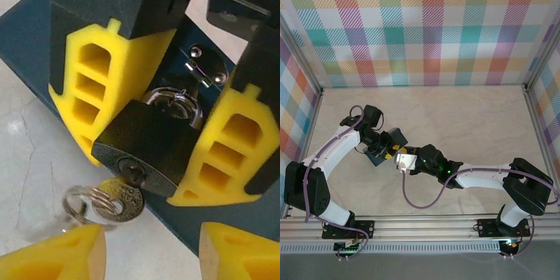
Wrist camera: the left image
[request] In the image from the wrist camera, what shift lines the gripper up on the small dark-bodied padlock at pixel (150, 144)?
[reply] left 0.0 in, then up 0.6 in
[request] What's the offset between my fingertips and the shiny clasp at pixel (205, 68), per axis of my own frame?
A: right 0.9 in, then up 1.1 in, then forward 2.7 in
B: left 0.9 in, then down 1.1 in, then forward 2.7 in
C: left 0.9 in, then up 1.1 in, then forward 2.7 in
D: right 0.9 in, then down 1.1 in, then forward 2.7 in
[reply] A
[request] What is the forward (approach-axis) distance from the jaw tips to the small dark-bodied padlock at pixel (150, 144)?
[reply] 1.1 in
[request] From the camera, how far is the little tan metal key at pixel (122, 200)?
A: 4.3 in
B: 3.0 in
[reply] A
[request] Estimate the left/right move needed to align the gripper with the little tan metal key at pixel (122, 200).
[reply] left 0.4 in
